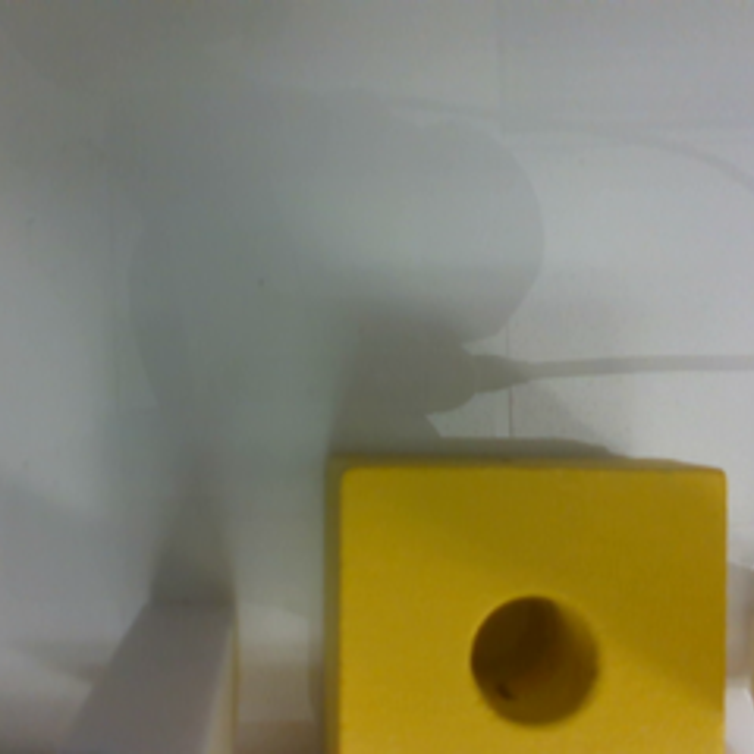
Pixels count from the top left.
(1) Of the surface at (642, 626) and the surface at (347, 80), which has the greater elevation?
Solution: surface at (642, 626)
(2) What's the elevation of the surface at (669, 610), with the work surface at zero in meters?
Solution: 0.030
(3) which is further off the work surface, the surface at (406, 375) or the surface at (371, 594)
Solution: surface at (371, 594)
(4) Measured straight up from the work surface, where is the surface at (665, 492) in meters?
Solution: 0.030
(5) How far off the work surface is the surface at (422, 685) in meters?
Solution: 0.030
